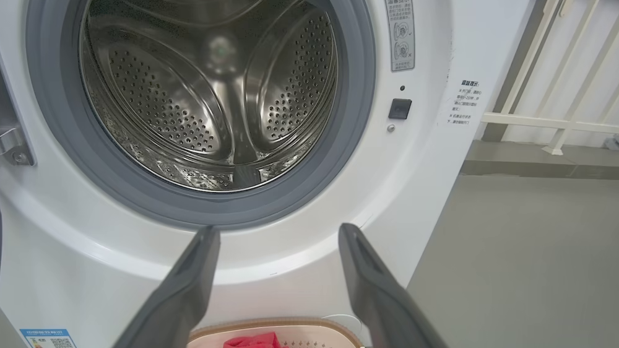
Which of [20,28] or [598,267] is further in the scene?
[598,267]

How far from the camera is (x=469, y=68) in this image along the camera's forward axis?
33.1cm

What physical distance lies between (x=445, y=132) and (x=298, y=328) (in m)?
0.356

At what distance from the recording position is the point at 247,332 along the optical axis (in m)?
0.446

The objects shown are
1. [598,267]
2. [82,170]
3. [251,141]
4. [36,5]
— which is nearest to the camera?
[36,5]

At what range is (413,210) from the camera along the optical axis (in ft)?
1.352

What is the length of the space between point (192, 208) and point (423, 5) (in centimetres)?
33.6

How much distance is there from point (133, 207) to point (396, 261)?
1.206ft

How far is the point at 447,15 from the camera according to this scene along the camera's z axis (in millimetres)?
301

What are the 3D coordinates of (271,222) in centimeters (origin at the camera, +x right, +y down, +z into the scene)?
(-5.0, 6.5, 39.9)

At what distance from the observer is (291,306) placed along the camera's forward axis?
465 mm

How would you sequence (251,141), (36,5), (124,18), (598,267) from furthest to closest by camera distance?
(598,267) → (251,141) → (124,18) → (36,5)

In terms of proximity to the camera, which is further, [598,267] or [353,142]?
[598,267]

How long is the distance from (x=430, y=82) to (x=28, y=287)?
0.544 metres

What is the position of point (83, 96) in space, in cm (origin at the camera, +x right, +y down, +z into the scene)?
(-24.1, -8.4, 29.8)

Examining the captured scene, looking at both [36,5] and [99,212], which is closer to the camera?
[36,5]

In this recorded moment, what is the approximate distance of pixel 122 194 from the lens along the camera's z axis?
0.327 meters

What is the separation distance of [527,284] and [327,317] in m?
0.628

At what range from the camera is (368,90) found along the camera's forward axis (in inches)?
13.16

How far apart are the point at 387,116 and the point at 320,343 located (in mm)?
368

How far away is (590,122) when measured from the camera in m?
1.550

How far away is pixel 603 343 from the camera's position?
2.240 feet

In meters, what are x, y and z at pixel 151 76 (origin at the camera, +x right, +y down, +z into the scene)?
(-0.288, -0.179, 0.527)
